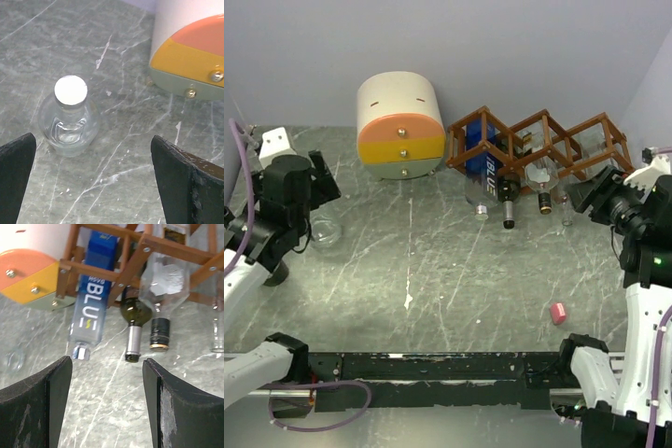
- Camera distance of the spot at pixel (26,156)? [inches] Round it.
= 5
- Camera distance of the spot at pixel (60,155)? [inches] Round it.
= 16
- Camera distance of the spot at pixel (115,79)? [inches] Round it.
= 19
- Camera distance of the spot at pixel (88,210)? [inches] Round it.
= 15
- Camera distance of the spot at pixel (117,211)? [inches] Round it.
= 15
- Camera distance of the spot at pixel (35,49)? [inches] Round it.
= 18
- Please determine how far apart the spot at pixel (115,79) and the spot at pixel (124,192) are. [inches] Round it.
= 10
